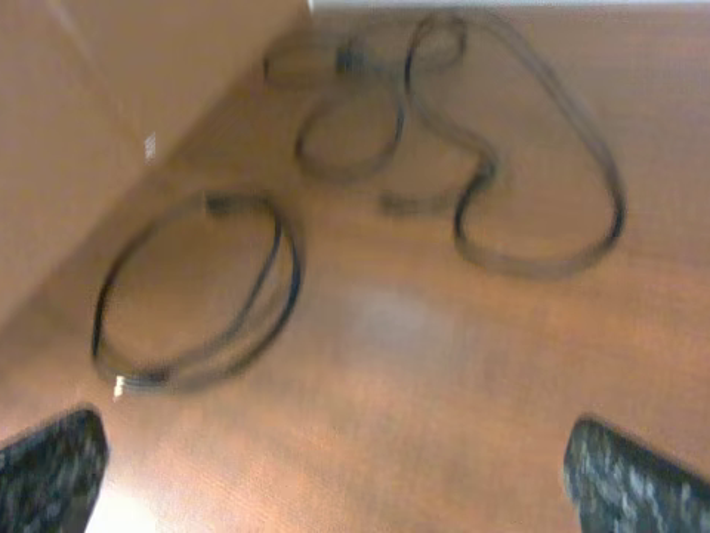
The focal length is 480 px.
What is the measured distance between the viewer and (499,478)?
11.83 inches

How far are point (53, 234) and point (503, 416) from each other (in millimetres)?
485

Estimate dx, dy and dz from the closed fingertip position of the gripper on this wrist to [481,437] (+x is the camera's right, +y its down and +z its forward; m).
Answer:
(0.086, 0.079, 0.222)

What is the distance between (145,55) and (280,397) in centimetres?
44.6

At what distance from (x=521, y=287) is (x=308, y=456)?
20.6 cm

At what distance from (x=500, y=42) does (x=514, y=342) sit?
426 millimetres

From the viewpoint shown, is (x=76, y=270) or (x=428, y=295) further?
(x=76, y=270)

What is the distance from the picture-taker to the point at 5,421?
404 millimetres

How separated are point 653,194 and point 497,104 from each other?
0.193 metres

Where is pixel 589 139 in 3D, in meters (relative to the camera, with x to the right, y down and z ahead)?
(0.226, -0.122, 0.465)

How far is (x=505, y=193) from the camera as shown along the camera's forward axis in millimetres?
446

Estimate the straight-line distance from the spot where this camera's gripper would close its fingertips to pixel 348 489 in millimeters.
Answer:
247

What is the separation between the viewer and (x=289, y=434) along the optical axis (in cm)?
34.6

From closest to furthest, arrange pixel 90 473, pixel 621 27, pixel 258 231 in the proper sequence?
pixel 90 473
pixel 258 231
pixel 621 27

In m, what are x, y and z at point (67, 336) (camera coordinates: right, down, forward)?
(-0.274, 0.067, 0.448)

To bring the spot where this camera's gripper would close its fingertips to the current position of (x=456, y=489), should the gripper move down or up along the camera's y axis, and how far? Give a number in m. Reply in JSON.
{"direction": "down", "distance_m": 0.106}

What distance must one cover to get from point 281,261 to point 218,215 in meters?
0.110

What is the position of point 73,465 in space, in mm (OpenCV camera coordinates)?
(-49, 34, 81)

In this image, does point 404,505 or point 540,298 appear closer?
point 404,505

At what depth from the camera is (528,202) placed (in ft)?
1.423

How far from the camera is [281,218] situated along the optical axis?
487 mm

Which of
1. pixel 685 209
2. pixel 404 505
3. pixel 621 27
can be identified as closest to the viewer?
pixel 404 505

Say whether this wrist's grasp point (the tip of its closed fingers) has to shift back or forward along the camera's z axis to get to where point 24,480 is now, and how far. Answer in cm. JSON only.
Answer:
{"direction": "back", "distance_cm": 2.7}

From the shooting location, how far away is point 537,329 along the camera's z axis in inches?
14.01

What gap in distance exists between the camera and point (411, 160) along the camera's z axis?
50.1cm

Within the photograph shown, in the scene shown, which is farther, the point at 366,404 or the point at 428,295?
the point at 428,295

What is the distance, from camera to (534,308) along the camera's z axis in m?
0.367
